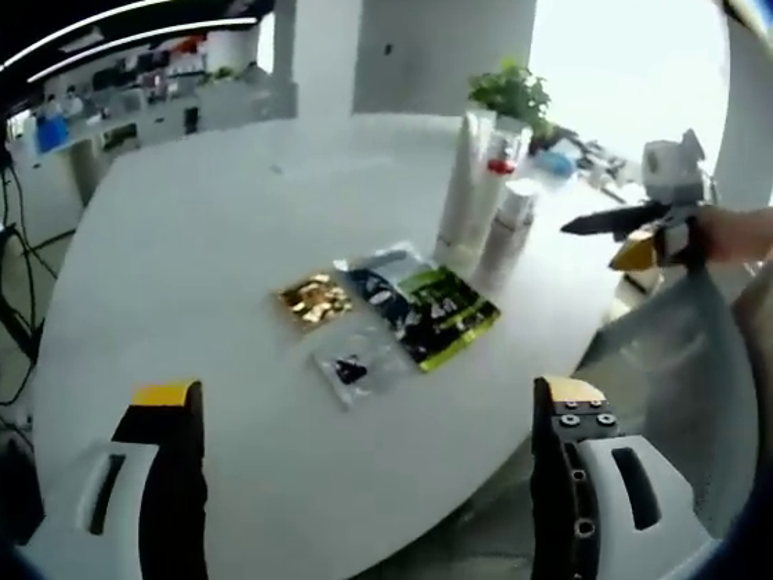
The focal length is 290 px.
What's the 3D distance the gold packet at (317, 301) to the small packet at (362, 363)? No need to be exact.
8cm

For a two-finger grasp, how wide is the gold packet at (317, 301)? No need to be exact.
6cm

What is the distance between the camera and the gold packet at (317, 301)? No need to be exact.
29cm

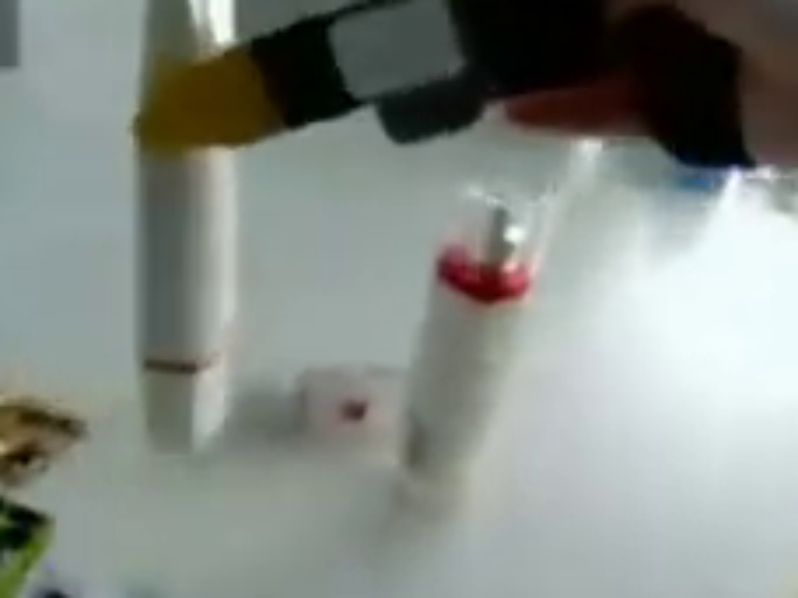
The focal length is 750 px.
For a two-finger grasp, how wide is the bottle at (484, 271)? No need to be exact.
4cm

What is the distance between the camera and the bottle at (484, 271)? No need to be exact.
31cm

